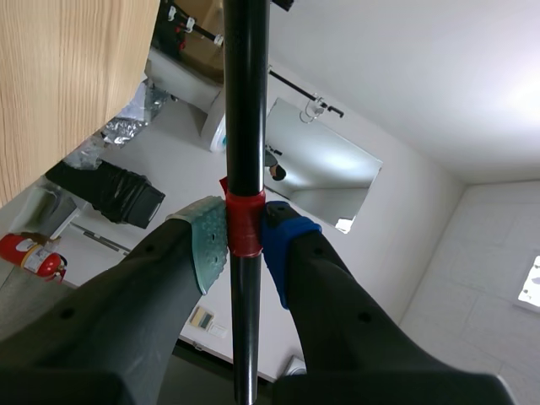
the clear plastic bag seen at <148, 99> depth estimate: 178.9 centimetres
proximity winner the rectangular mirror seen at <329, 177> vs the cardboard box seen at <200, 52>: the cardboard box
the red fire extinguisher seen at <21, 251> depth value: 174.8 centimetres
